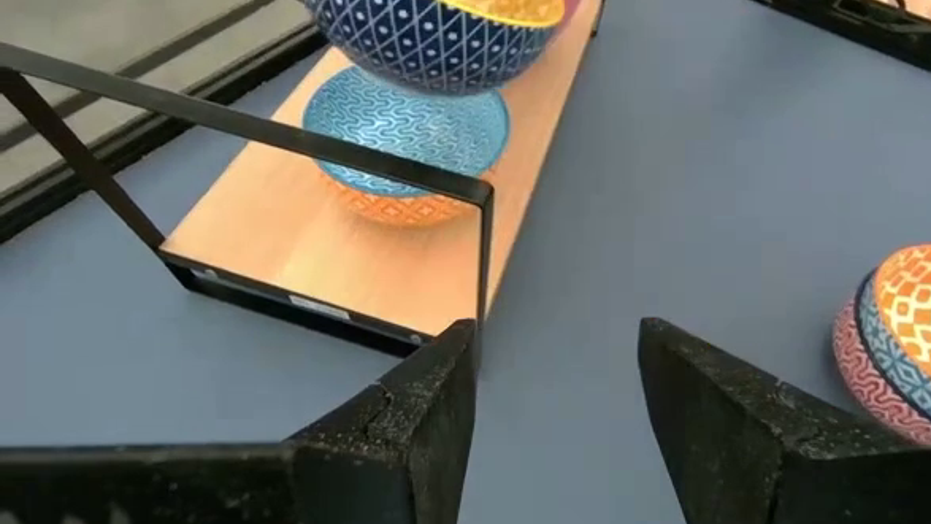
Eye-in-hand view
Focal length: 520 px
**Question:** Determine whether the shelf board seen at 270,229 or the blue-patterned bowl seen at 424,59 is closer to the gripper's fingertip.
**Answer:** the blue-patterned bowl

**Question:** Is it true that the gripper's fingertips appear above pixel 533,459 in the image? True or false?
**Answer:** true

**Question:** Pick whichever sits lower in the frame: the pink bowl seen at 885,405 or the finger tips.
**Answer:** the pink bowl seen at 885,405

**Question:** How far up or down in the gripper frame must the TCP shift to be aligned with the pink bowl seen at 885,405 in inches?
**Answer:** 5 inches down

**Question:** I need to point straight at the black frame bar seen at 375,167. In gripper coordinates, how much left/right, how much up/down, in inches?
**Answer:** 2 inches left, then 1 inch up

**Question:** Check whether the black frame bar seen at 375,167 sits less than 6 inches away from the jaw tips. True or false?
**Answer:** true

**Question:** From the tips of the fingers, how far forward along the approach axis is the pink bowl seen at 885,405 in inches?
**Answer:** around 6 inches

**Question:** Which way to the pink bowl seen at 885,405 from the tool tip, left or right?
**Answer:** right

